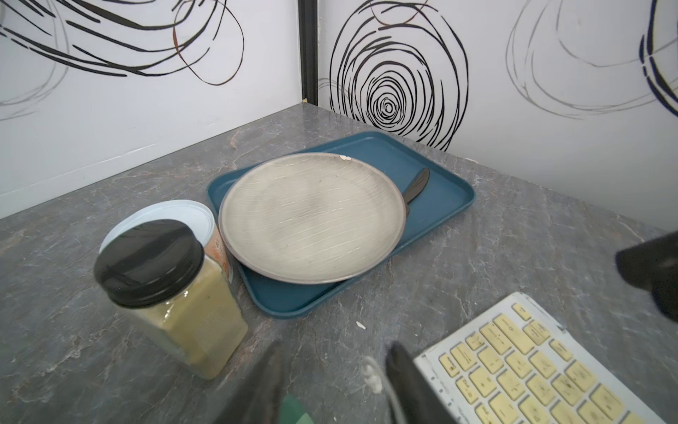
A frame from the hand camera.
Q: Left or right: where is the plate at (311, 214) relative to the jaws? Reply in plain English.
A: To grasp the plate at (311, 214), the jaws have to slide left.
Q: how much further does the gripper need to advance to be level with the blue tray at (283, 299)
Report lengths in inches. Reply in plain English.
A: The fingertips would draw even with the blue tray at (283, 299) after a forward move of 3.6 in.
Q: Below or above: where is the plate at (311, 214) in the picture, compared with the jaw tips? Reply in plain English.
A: The plate at (311, 214) appears above the jaw tips in the picture.
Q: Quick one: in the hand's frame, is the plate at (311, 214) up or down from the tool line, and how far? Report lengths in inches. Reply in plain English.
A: The gripper's vertical error to the plate at (311, 214), expressed in its own frame, is 1.4 in down.
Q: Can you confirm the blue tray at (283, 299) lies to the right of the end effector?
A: no
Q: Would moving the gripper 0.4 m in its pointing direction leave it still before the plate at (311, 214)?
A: no
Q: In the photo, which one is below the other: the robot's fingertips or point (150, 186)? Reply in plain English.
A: In the photo, the robot's fingertips are below point (150, 186).
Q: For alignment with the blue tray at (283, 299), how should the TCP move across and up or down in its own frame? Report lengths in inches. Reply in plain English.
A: To center the blue tray at (283, 299) on the tool axis, the gripper moves 1.8 in left and 2.6 in down.
